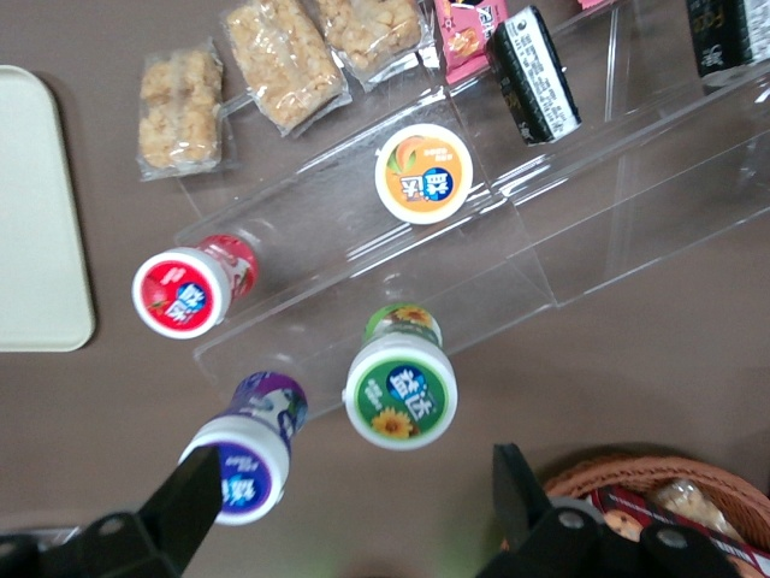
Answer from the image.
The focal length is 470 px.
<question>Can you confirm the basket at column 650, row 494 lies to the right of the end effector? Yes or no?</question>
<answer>yes</answer>
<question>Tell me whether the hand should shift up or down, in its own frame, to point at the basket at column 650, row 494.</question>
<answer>Move down.</answer>
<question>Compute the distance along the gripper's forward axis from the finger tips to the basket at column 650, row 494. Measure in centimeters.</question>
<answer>About 27.8 cm, forward only.</answer>
